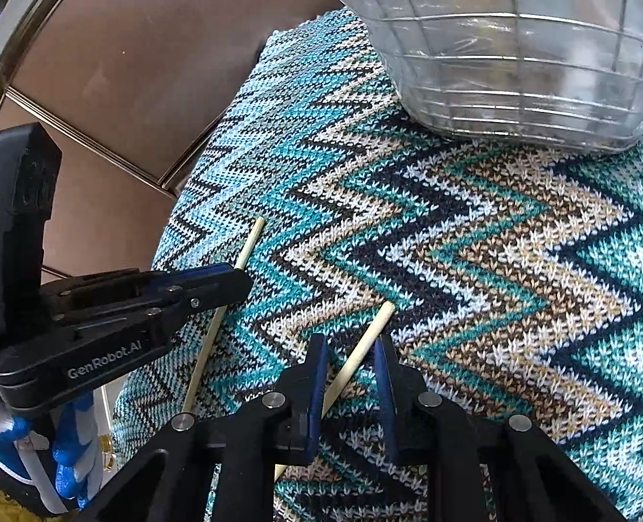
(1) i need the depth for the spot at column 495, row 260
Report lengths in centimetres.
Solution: 10.4cm.
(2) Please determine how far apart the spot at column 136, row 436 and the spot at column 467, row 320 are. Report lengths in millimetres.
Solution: 268mm.
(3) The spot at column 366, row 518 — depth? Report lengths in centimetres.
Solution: 9.3cm.
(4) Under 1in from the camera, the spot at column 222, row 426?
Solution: No.
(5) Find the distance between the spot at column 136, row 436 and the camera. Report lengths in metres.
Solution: 0.188m.
